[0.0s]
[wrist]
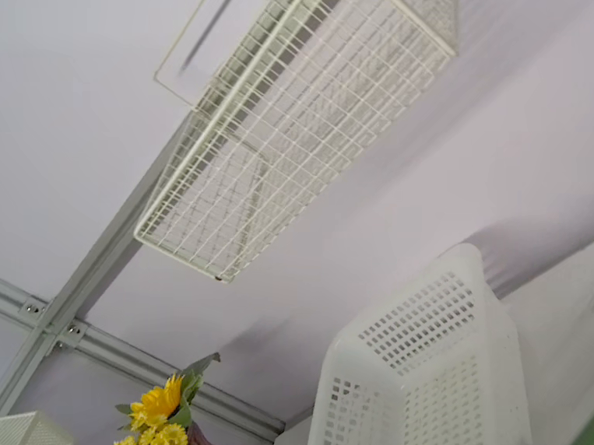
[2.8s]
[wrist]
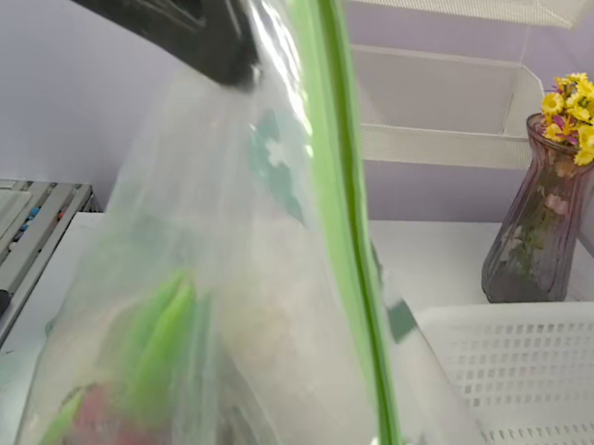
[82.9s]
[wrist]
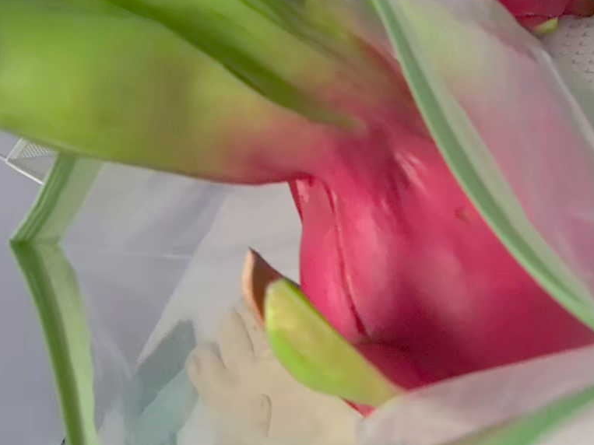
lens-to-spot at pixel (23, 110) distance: 9 cm.
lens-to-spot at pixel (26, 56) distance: 9 cm.
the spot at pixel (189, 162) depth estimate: 11 cm.
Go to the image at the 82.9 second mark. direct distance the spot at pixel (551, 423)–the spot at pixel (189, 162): 8 cm.
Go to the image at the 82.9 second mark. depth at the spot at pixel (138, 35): 10 cm.
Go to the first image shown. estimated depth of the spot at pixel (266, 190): 51 cm.
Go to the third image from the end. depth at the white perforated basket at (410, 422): 63 cm.
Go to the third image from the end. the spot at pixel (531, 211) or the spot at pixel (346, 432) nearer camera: The spot at pixel (531, 211).
